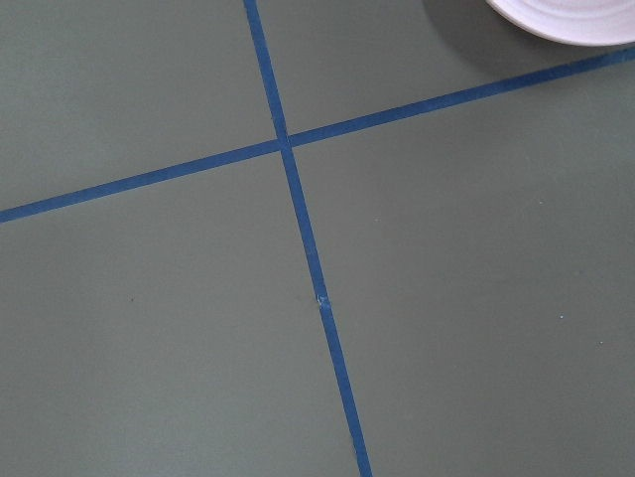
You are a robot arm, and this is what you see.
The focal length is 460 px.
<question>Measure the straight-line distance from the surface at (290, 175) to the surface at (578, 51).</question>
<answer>9.8 inches</answer>
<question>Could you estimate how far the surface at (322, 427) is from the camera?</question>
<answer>15.5 inches</answer>
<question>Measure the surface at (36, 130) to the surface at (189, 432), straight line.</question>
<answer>11.5 inches</answer>
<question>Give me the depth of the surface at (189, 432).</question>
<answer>15.8 inches</answer>
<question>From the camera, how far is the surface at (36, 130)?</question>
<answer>15.6 inches</answer>
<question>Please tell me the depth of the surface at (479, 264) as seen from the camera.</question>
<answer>14.9 inches</answer>
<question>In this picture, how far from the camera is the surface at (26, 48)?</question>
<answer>15.5 inches</answer>
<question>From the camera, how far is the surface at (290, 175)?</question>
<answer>15.1 inches</answer>
